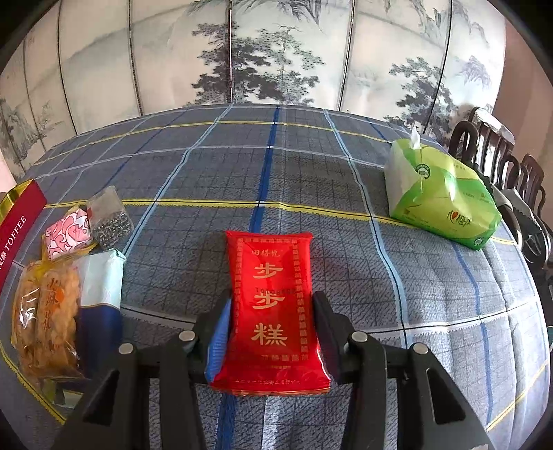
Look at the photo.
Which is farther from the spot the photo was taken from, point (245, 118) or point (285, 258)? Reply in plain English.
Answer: Farther: point (245, 118)
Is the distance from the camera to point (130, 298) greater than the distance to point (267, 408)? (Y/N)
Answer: Y
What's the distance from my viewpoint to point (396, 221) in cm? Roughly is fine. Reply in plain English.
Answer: 18cm.
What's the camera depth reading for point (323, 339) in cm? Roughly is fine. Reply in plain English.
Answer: 9cm, roughly.
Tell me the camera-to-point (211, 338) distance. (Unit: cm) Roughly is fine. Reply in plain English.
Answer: I'd say 8cm.
